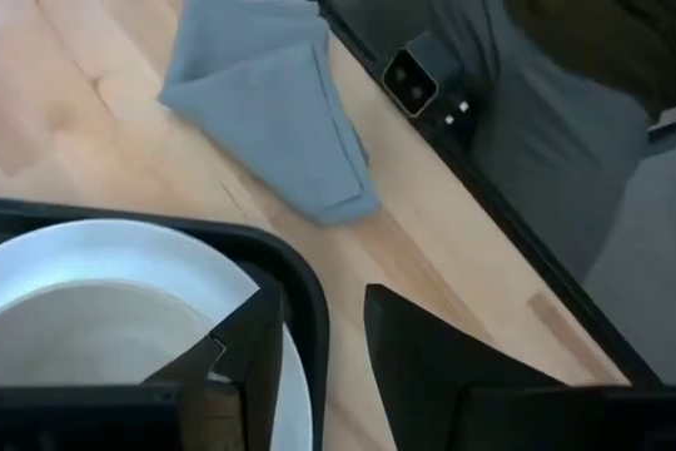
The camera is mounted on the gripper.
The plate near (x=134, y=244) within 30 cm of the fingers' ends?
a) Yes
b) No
a
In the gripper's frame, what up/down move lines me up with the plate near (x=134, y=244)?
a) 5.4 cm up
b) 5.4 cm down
b
